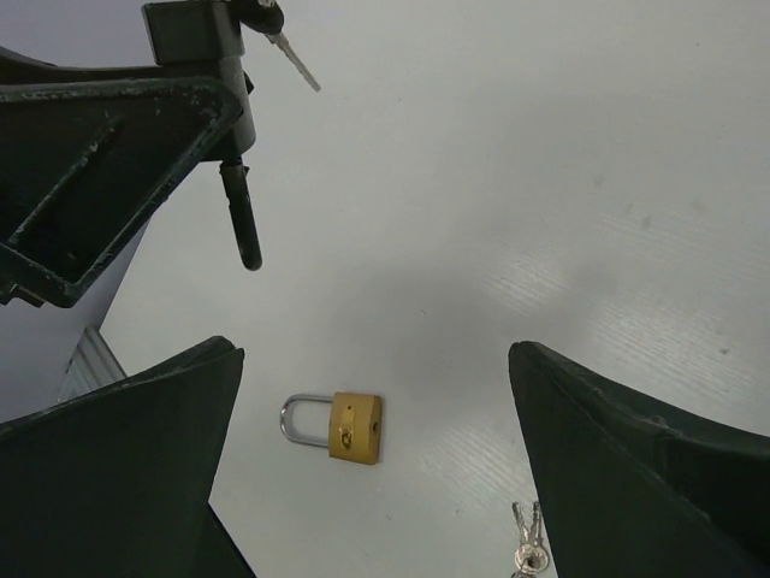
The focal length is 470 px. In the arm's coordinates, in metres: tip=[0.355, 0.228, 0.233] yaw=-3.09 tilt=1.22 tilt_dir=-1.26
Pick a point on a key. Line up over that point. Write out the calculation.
Key: pixel (533, 559)
Going straight down, the gripper lands at: (562, 384)
Gap right in the picture ≈ -0.028 m
Gap up in the picture ≈ -0.114 m
Picture right, in the arm's axes = (cos(yaw), sin(yaw)) = (cos(-3.09), sin(-3.09)) = (-0.999, -0.052)
Picture up, in the arm's axes = (-sin(yaw), cos(yaw)) = (0.052, -0.999)
Move = gap right × picture right + gap up × picture up = -0.028 × (-0.999, -0.052) + (-0.114) × (0.052, -0.999) = (0.022, 0.115) m
Goal = tip + move = (0.355, 0.228) + (0.022, 0.115) = (0.377, 0.343) m
Length of the move = √(0.022² + 0.115²) = 0.117 m
Lined up before moving (within 0.02 m)? 0.117 ≥ 0.02, so no
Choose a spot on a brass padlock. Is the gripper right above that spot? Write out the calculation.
Brass padlock: pixel (356, 412)
Going straight down, the gripper lands at: (562, 384)
Gap right in the picture ≈ -0.167 m
Gap up in the picture ≈ -0.018 m
Picture right, in the arm's axes = (cos(yaw), sin(yaw)) = (cos(-3.09), sin(-3.09)) = (-0.999, -0.052)
Picture up, in the arm's axes = (-sin(yaw), cos(yaw)) = (0.052, -0.999)
Move = gap right × picture right + gap up × picture up = -0.167 × (-0.999, -0.052) + (-0.018) × (0.052, -0.999) = (0.166, 0.027) m
Goal = tip + move = (0.355, 0.228) + (0.166, 0.027) = (0.521, 0.255) m
Length of the move = √(0.166² + 0.027²) = 0.168 m
Lined up (within 0.02 m)? 0.168 ≥ 0.02, so no
